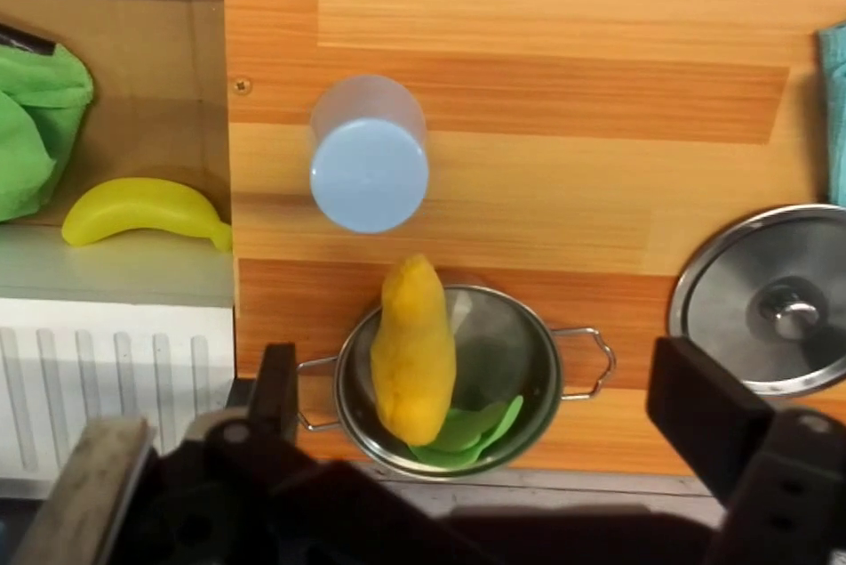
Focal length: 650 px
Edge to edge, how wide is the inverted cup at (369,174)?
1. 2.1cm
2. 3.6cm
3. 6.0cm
2
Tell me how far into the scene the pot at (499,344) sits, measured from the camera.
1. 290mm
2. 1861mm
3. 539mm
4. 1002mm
1
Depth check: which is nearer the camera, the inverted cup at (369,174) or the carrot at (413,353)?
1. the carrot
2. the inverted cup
2
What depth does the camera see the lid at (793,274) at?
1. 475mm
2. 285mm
2
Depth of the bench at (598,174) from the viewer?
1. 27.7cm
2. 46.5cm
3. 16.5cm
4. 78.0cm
1
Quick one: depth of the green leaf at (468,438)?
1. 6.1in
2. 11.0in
2
